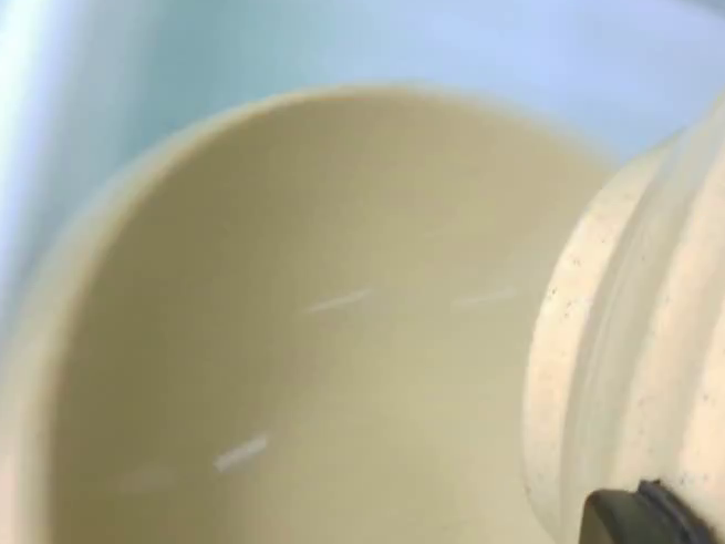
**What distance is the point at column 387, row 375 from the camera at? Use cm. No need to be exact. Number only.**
31

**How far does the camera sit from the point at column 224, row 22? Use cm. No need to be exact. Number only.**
41

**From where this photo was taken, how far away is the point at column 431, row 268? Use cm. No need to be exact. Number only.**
30

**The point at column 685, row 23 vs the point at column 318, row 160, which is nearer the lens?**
point at column 318, row 160

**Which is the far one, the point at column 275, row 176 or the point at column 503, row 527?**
point at column 503, row 527

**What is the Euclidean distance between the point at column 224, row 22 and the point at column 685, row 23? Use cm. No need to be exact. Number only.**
24

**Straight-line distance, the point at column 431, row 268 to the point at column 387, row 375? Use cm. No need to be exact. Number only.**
4

